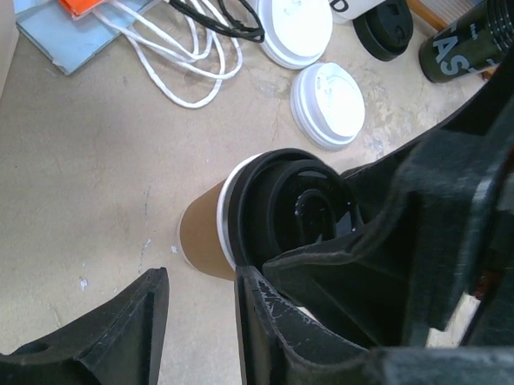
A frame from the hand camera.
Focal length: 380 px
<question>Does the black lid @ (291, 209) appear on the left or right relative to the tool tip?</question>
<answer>right</answer>
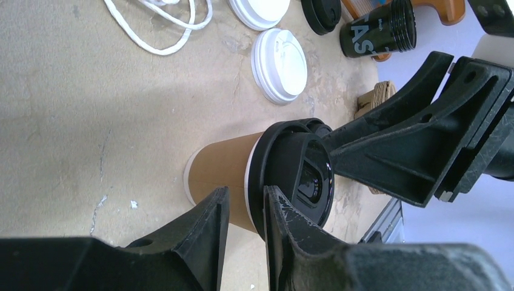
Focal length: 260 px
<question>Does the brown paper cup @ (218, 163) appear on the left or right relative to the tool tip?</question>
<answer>left</answer>
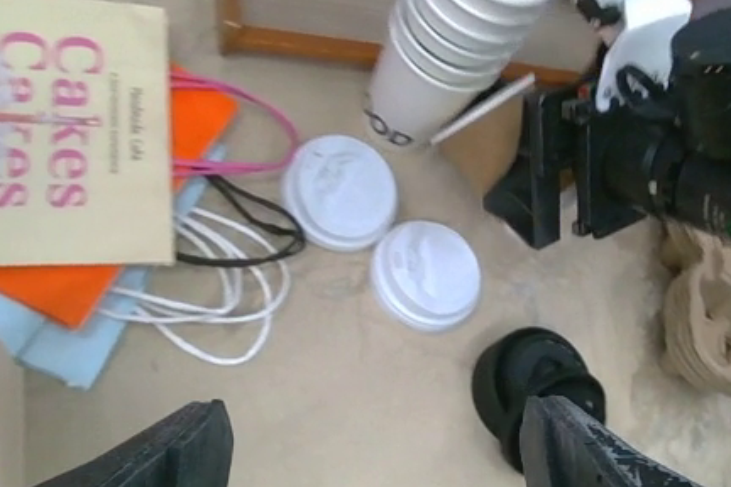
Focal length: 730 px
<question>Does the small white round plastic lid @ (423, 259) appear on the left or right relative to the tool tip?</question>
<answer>right</answer>
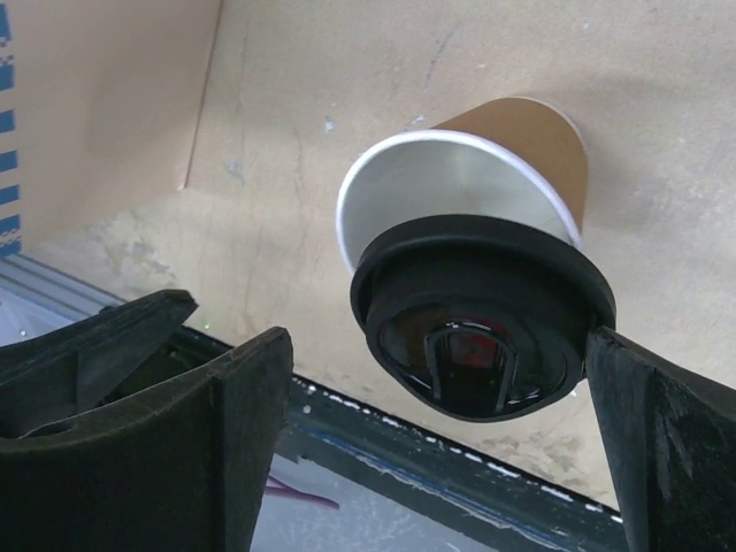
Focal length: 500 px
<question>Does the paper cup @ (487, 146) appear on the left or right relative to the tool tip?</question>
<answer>right</answer>
